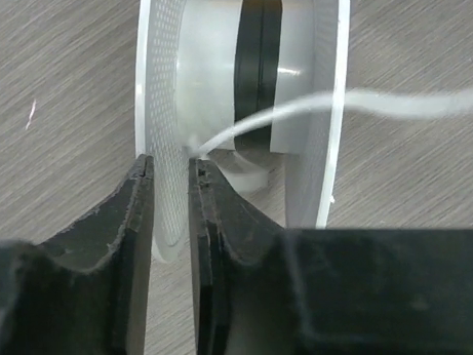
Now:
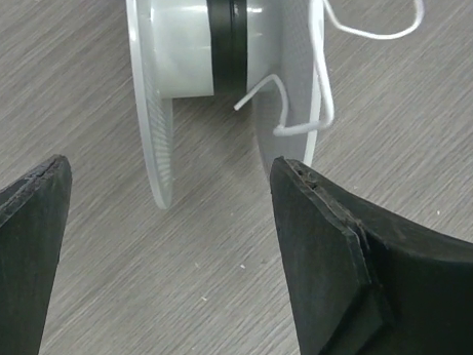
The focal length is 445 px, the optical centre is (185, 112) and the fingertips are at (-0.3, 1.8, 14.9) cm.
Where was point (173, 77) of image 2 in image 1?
[193, 129]
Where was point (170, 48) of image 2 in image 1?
[192, 101]
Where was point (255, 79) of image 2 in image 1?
[280, 139]
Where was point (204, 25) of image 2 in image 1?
[229, 82]
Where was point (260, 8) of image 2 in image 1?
[291, 70]
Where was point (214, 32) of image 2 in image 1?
[239, 91]
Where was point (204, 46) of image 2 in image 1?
[227, 103]
